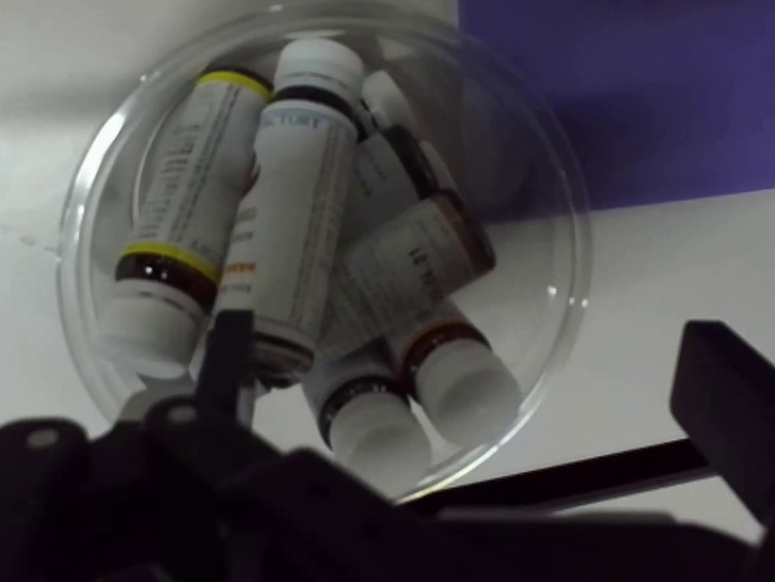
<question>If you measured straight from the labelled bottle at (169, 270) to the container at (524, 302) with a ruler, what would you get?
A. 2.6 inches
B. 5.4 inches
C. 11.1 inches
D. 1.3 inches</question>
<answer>B.</answer>
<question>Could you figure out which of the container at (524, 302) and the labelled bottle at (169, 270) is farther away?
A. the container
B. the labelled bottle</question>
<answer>A.</answer>
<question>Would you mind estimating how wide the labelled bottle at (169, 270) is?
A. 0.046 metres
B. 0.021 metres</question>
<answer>B.</answer>
